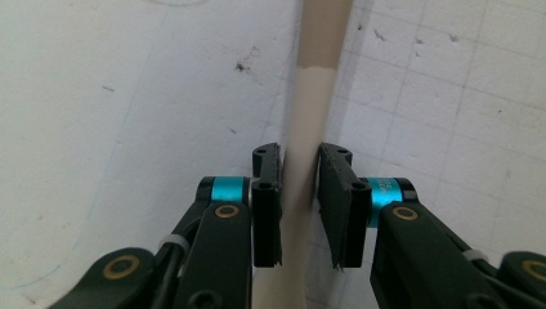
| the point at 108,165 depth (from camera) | 116 millimetres |
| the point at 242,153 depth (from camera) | 114 millimetres |
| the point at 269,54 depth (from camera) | 118 millimetres |
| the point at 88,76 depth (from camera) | 120 millimetres |
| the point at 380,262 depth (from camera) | 69 millimetres |
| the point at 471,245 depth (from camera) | 107 millimetres |
